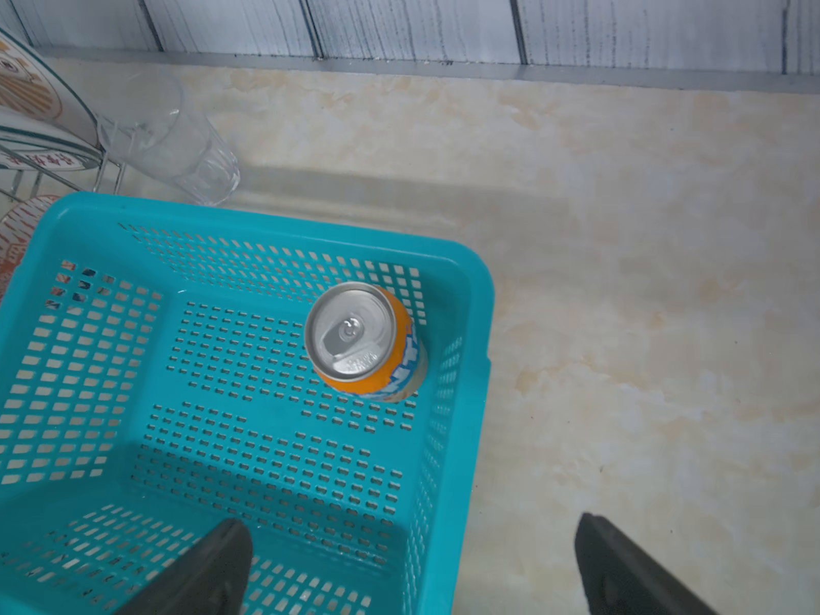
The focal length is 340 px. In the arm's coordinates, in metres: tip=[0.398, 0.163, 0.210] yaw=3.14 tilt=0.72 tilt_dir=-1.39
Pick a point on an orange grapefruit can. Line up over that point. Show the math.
Orange grapefruit can: at (365, 349)
Where the gripper would land: (444, 472)
Offset right in the image ≈ -0.042 m
Offset up in the image ≈ 0.061 m
Image right, in the arm's axes = (cos(yaw), sin(yaw)) = (cos(3.14), sin(3.14)) = (-1.000, 0.002)
Image up, in the arm's axes = (-sin(yaw), cos(yaw)) = (-0.002, -1.000)
Move = offset right × image right + offset up × image up = -0.042 × (-1.000, 0.002) + 0.061 × (-0.002, -1.000) = (0.042, -0.061) m
Target = tip + move = (0.398, 0.163) + (0.042, -0.061) = (0.440, 0.102) m
Length of the move = √(0.042² + (-0.061)²) = 0.074 m
Lined up before the move (within 0.02 m)? 0.074 ≥ 0.02, so no
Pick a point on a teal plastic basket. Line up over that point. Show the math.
Teal plastic basket: at (149, 417)
Where the gripper would land: (444, 472)
Offset right in the image ≈ -0.293 m
Offset up in the image ≈ 0.027 m
Image right, in the arm's axes = (cos(yaw), sin(yaw)) = (cos(3.14), sin(3.14)) = (-1.000, 0.002)
Image up, in the arm's axes = (-sin(yaw), cos(yaw)) = (-0.002, -1.000)
Move = offset right × image right + offset up × image up = -0.293 × (-1.000, 0.002) + 0.027 × (-0.002, -1.000) = (0.293, -0.028) m
Target = tip + move = (0.398, 0.163) + (0.293, -0.028) = (0.691, 0.135) m
Length of the move = √(0.293² + (-0.028)²) = 0.294 m
Lined up before the move (within 0.02 m)? 0.294 ≥ 0.02, so no
